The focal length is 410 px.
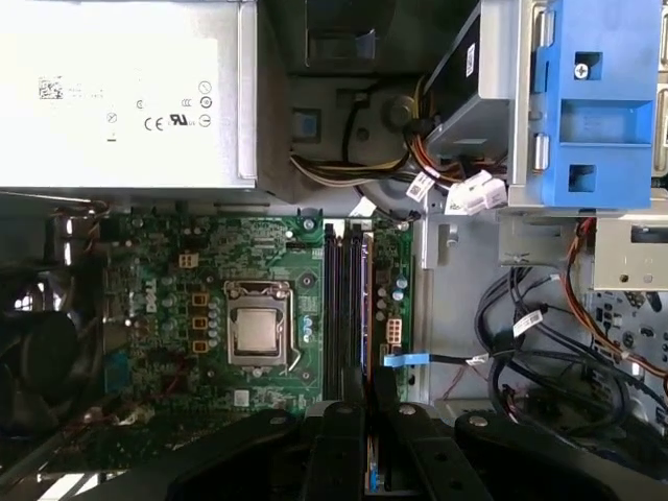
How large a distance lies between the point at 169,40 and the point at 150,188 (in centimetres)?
6.2

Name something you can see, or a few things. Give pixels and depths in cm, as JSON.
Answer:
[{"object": "white printed label", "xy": [158, 110], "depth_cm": 17.1}, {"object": "power supply", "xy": [64, 158], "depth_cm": 17.2}]

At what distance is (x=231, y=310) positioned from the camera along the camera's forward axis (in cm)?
31.6

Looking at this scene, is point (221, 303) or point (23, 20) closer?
point (23, 20)

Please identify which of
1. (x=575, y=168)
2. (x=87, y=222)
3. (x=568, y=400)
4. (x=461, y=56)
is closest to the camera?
(x=575, y=168)

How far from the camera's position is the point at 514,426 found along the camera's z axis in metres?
0.10

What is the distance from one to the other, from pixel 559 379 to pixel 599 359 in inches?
1.89

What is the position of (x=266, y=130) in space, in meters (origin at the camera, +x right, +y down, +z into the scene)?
(-0.033, -0.059, 0.198)

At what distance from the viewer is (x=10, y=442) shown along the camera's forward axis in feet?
0.64

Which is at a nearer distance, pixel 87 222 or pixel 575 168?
pixel 575 168

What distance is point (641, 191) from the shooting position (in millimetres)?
162

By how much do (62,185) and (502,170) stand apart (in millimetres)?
274

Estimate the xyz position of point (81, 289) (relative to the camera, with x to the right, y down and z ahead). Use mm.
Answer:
(-155, 21, 250)

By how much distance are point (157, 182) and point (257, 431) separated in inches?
4.62

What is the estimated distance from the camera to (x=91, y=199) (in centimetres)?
24.8

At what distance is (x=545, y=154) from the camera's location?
16.5 cm

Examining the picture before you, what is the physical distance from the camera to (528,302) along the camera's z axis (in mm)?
338

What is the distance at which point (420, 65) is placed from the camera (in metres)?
0.28
